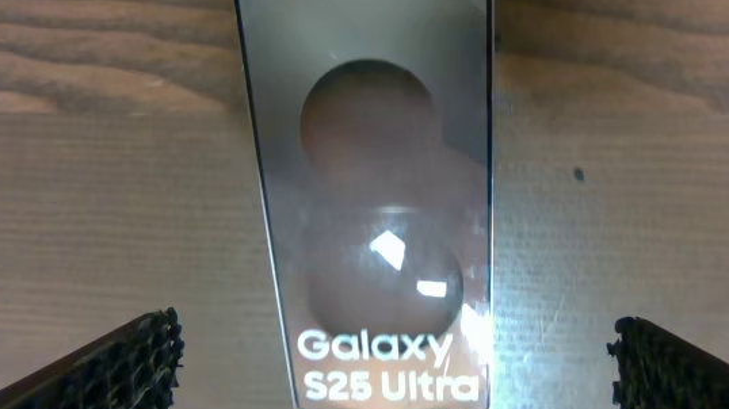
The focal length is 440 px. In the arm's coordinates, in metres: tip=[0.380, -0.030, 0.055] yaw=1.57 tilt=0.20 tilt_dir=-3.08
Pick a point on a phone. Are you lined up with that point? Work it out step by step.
Phone: pixel (366, 29)
Going straight down, the gripper lands at: (407, 243)
Gap right in the picture: about -0.013 m
Gap up in the picture: about 0.069 m
Picture right, in the arm's axes = (cos(yaw), sin(yaw)) = (cos(1.57), sin(1.57)) = (0.001, 1.000)
Picture up, in the arm's axes = (-sin(yaw), cos(yaw)) = (-1.000, 0.001)
Move = gap right * picture right + gap up * picture up = -0.013 * (0.001, 1.000) + 0.069 * (-1.000, 0.001) = (-0.069, -0.013) m
Target = tip + move = (0.380, -0.030) + (-0.069, -0.013) = (0.311, -0.043) m
Distance to move = sqrt((-0.069)^2 + (-0.013)^2) = 0.070 m
Lined up (within 0.02 m)? 0.070 >= 0.02, so no
